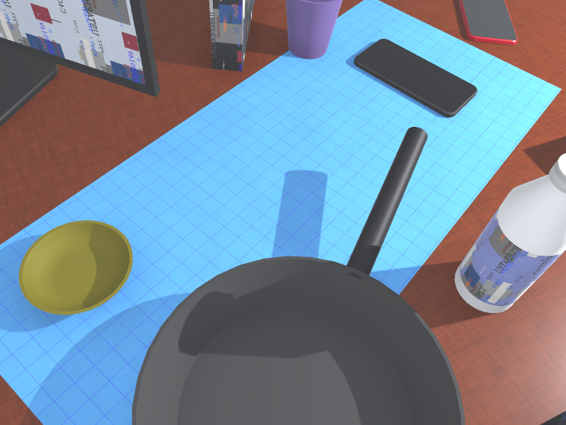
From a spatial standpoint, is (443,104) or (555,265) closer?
(555,265)

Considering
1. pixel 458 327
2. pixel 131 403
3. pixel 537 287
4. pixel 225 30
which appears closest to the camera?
pixel 131 403

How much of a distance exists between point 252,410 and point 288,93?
1.275 ft

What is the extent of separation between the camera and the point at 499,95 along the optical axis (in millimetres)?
656

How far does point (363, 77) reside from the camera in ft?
2.163

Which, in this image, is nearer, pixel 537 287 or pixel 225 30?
pixel 537 287

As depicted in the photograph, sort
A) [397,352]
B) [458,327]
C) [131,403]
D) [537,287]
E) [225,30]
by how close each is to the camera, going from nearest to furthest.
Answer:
[131,403] < [397,352] < [458,327] < [537,287] < [225,30]

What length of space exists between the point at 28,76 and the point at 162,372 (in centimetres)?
42.1

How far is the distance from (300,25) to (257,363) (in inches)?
16.64

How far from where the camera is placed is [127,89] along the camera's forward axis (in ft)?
2.017

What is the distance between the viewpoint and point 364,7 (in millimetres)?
760

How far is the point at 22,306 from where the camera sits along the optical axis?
438 mm

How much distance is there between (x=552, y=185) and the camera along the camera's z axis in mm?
356

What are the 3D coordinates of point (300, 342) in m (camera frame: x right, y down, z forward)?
(0.015, 0.112, 0.431)

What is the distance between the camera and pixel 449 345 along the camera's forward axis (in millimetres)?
443

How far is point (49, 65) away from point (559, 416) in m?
0.647

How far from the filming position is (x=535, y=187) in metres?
0.371

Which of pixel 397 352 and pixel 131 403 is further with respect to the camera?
pixel 397 352

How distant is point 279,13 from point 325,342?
508mm

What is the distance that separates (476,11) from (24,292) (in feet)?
2.358

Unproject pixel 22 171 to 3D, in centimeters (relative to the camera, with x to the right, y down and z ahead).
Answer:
(-27.6, -4.3, 52.7)

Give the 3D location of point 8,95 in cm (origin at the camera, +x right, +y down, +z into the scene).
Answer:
(-32.0, -13.5, 58.0)

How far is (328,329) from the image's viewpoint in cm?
43.9
